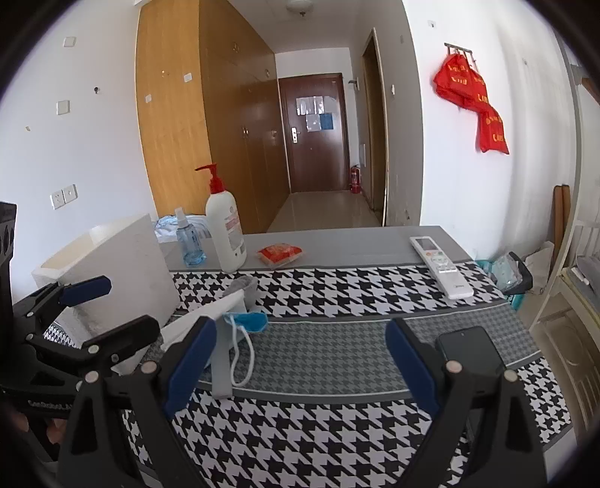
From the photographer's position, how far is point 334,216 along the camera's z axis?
2.708 meters

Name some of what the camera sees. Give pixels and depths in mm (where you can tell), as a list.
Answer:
- black smartphone (471, 355): 183 mm
- small clear blue spray bottle (189, 240)

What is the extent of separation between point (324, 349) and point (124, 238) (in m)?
0.281

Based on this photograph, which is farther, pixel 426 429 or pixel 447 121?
pixel 447 121

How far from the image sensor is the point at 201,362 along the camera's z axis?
87 millimetres

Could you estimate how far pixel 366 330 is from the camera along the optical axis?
263 mm

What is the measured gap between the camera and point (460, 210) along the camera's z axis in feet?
3.770

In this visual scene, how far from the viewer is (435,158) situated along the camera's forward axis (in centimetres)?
103.2

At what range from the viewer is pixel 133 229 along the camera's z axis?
244 millimetres

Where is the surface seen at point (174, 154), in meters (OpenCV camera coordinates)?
(-0.856, -0.687, 1.280)

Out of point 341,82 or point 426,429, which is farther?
point 341,82

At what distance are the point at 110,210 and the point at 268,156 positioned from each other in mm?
1924

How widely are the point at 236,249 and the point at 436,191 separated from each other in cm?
120.6

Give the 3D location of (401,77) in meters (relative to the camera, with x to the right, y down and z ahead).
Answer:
(0.655, -1.157, 1.052)

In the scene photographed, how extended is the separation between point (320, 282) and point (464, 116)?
1.314 metres

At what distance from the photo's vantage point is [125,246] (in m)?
0.228

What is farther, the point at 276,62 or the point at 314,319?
the point at 276,62

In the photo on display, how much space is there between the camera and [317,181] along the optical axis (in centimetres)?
371.7
